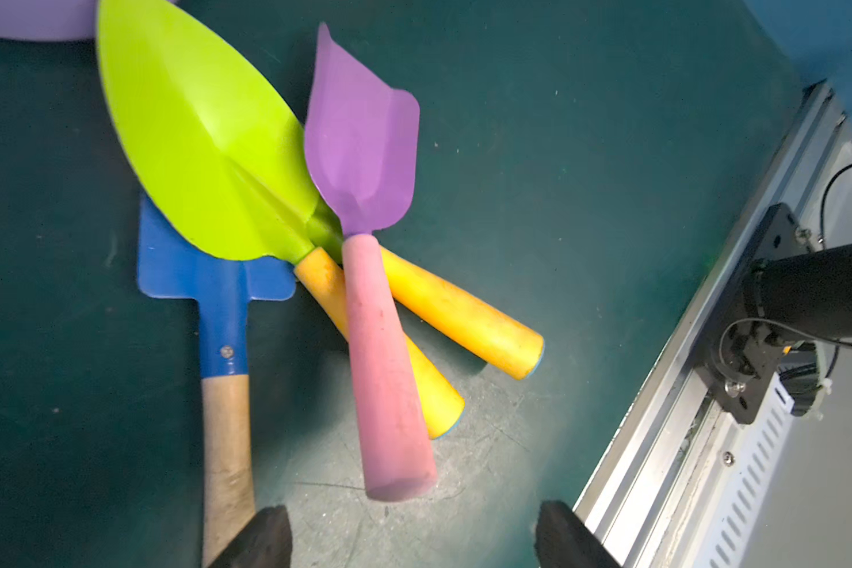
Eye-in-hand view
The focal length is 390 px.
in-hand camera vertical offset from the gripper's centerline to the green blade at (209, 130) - Up by 69mm.
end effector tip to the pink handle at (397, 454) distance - 27mm.
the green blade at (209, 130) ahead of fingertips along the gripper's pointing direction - 103mm.
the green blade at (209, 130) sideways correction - Left by 83mm.
